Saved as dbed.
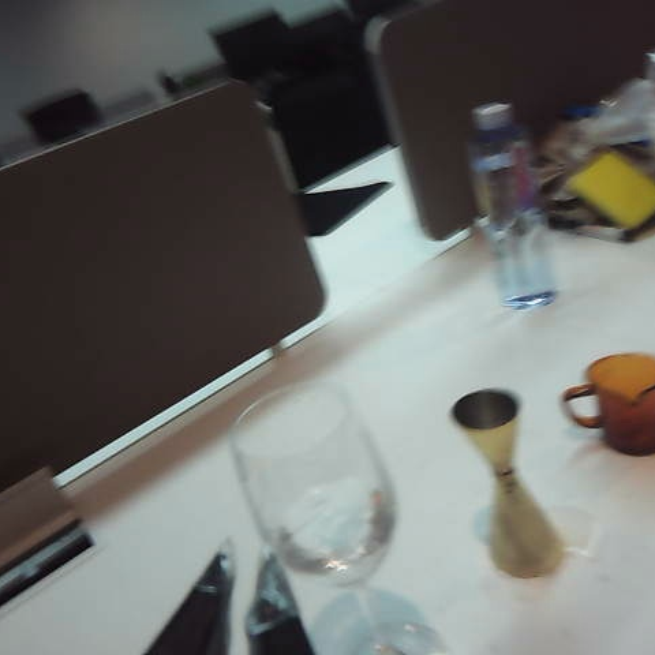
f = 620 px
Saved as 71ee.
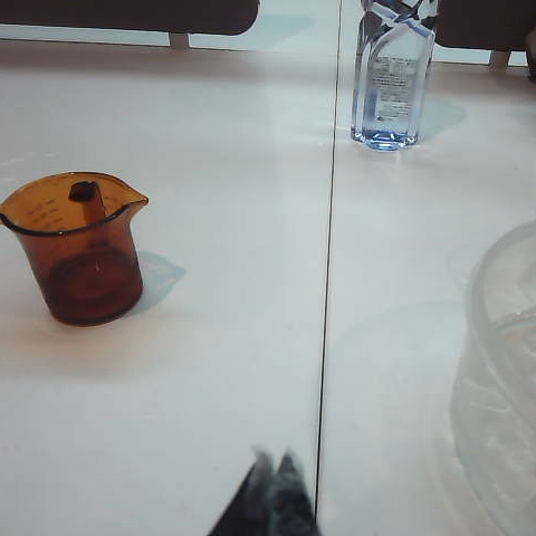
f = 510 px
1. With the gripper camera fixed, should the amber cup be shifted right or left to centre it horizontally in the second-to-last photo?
left
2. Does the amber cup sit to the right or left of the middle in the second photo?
left
